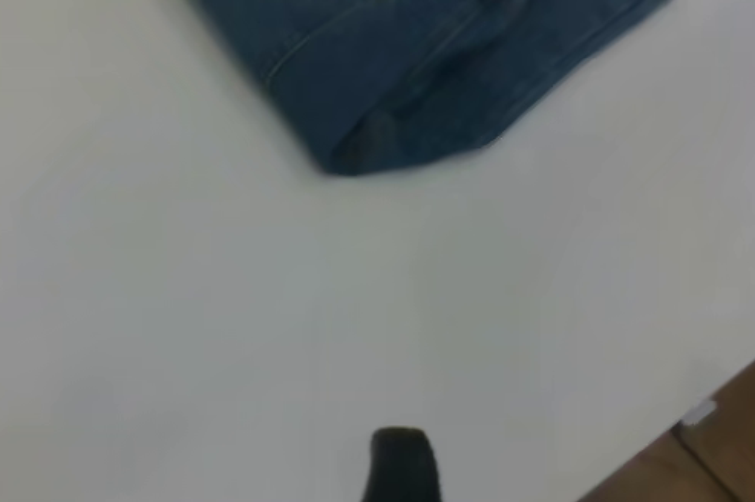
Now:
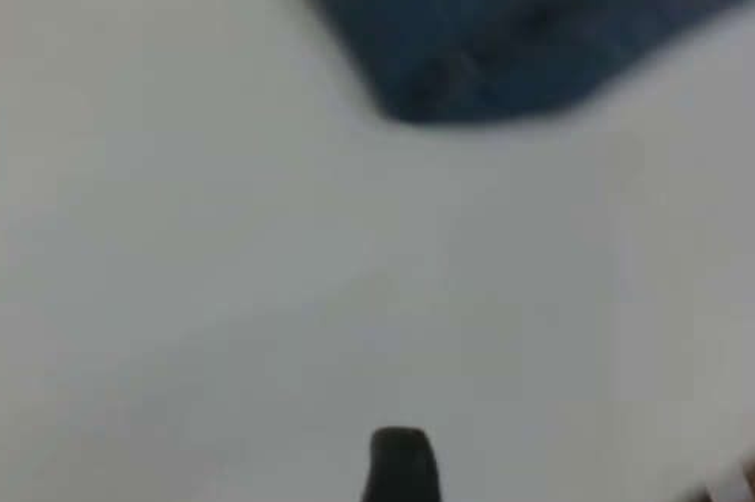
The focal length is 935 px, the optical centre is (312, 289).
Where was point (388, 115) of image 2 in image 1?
[322, 171]
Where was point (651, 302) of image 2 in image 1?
[573, 313]
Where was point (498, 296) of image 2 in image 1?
[440, 326]
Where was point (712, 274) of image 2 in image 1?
[624, 280]
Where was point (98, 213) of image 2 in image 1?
[78, 299]
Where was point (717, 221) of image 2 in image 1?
[624, 231]
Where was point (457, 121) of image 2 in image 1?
[385, 171]
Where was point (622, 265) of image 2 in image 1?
[545, 283]
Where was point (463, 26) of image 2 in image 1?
[380, 86]
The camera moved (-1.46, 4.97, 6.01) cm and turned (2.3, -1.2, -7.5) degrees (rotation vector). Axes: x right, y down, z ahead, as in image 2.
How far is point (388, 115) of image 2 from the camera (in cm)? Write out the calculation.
Same point in image 1: (322, 171)
Lens distortion: small
Corrected for the turn = (322, 171) rotated by (-2.3, 1.2, 7.5) degrees = (354, 212)
Shift in y = 212 - 115 = 97 px
Pixels from centre = 212 - 289 = -77 px
Depth = (focal length * move down - pixels from centre * move ahead) / shift = (935 * 4.97 - (-77) * 6.01) / 97 = (4646.95 - (-462.77)) / 97 = 5109.72 / 97 = 52.7 cm
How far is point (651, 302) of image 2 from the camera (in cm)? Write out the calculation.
Same point in image 1: (573, 313)
Lens distortion: small
Corrected for the turn = (573, 313) rotated by (-2.3, 1.2, 7.5) degrees = (587, 386)
Shift in y = 386 - 302 = 84 px
Pixels from centre = 386 - 289 = 97 px
Depth = (focal length * move down - pixels from centre * move ahead) / shift = (935 * 4.97 - 97 * 6.01) / 84 = (4646.95 - 582.97) / 84 = 4063.98 / 84 = 48.4 cm
